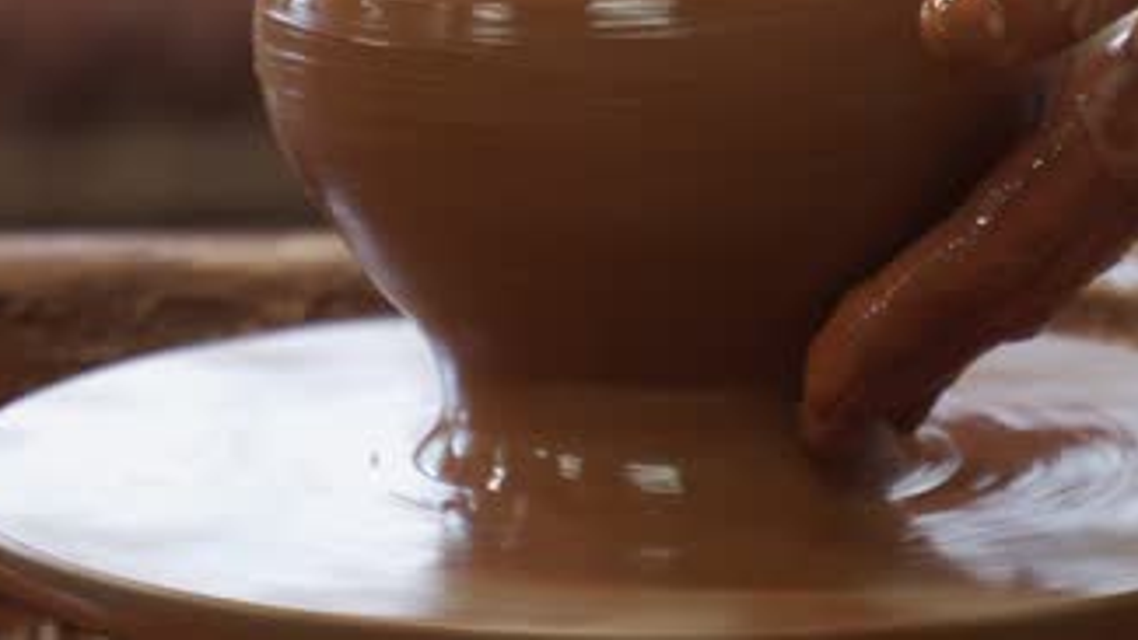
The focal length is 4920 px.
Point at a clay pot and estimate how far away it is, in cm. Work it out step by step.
Pixel: (621, 96)
Edge pixels: (257, 61), (1013, 131)
Span in the image = √((1013 − 257)² + (131 − 61)²) = 759 px
True span ≈ 15.2 cm
Depth = focal length × true span ÷ span in the image = 4920 × 15.2 ÷ 759 = 98.5 cm
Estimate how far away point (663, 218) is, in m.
0.977
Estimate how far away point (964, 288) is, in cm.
98.9
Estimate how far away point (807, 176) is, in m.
0.982
